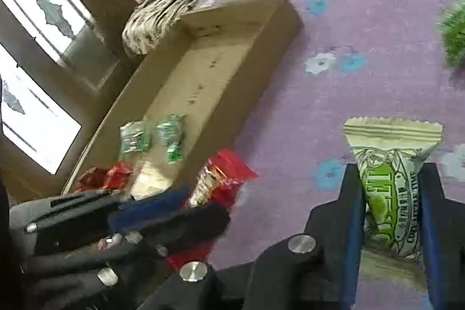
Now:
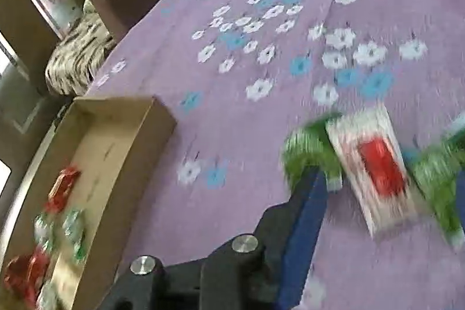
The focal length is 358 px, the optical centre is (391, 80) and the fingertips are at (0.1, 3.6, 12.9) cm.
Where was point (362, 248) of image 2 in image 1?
out of view
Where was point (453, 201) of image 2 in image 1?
out of view
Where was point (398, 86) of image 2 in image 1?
out of view
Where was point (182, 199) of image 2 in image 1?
[312, 86]
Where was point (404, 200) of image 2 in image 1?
out of view
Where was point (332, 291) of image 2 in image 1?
out of view
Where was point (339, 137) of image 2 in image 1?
out of view
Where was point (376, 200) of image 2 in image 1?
out of view
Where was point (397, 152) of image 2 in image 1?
out of view
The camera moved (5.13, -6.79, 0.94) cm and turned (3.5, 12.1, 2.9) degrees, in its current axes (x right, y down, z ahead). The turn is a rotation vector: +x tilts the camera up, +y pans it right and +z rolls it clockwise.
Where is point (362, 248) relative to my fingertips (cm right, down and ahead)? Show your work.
In image 1: out of view, so can't triangulate
Depth by eye ≈ 18.5 cm
Right of the camera ≈ -1.6 cm
Down from the camera ≈ 9.4 cm
Offset = (right, down, depth) - fingertips = (-1.6, 9.4, 18.5) - (0.1, 3.6, 12.9) = (-1.7, 5.8, 5.6) cm
Between the fingers? no
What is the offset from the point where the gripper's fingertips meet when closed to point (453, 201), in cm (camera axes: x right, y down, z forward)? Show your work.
In image 1: out of view, so can't triangulate
Depth by eye ≈ 17.0 cm
Right of the camera ≈ 3.1 cm
Down from the camera ≈ 6.0 cm
Offset = (right, down, depth) - fingertips = (3.1, 6.0, 17.0) - (0.1, 3.6, 12.9) = (3.0, 2.4, 4.1) cm
Between the fingers? no
